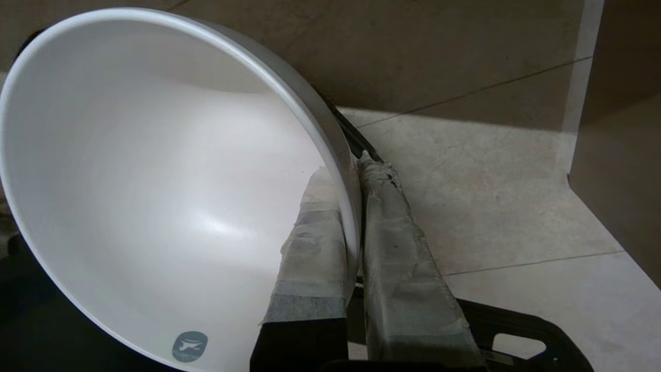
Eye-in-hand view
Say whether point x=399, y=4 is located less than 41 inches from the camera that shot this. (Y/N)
Y

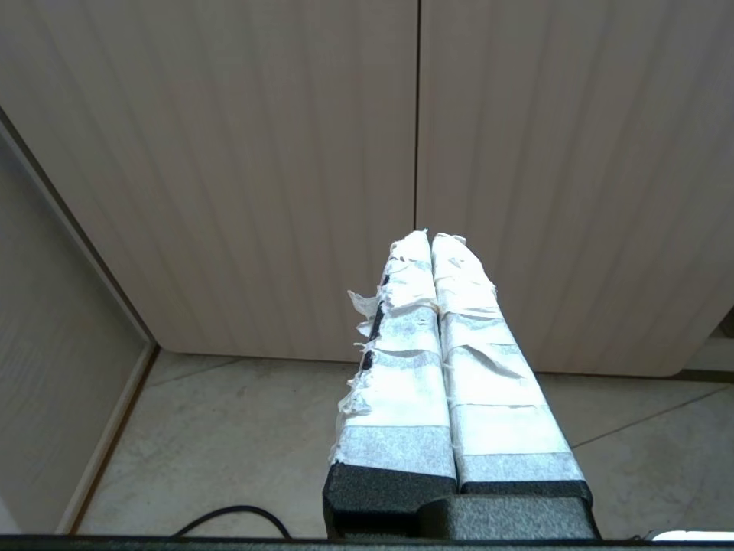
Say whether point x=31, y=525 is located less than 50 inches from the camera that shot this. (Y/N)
Y

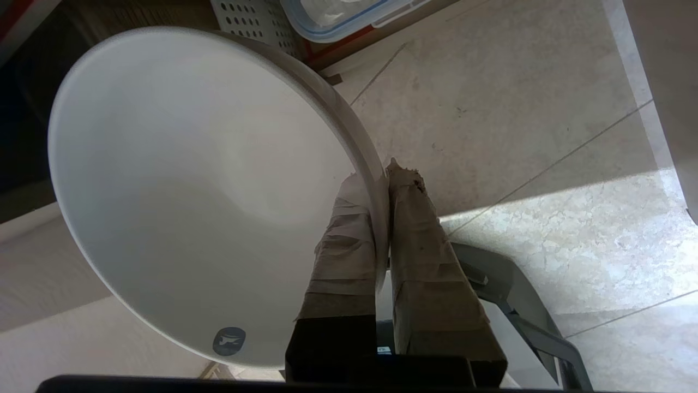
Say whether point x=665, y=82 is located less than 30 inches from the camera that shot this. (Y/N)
Y

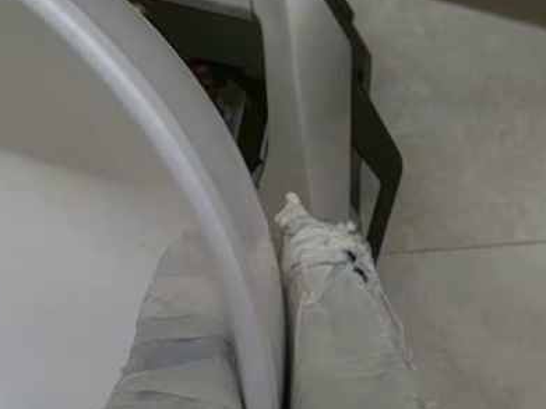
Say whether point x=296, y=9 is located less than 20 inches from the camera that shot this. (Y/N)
N

